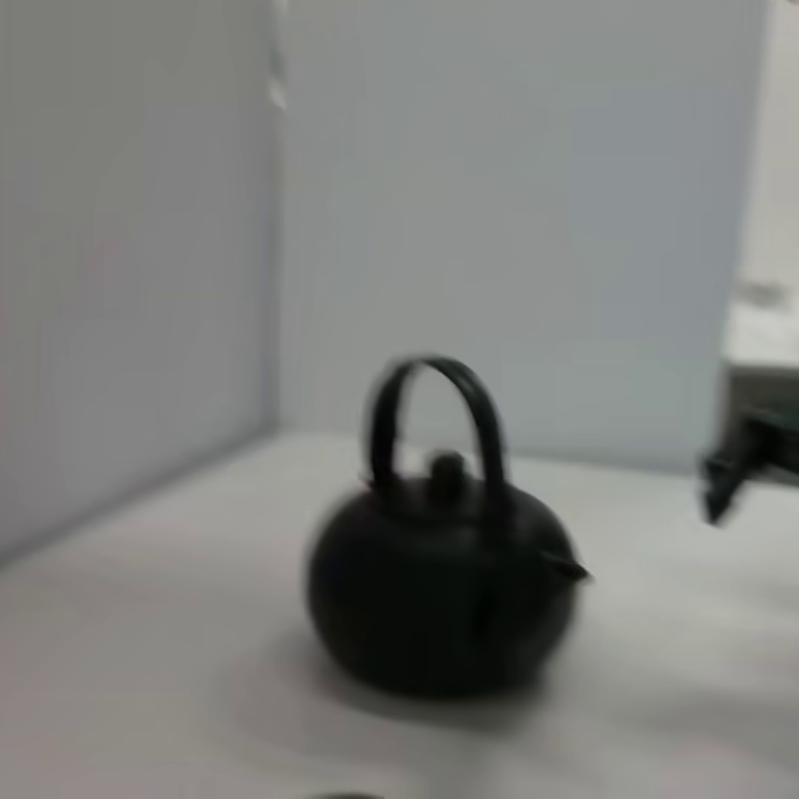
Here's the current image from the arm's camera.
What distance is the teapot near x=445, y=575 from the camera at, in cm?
About 42.8 cm from the camera.
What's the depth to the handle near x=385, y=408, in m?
It's roughly 0.454 m from the lens.
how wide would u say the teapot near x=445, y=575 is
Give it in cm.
Somewhere near 10.9 cm.
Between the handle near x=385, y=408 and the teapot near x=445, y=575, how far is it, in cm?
About 7.9 cm, straight-line.
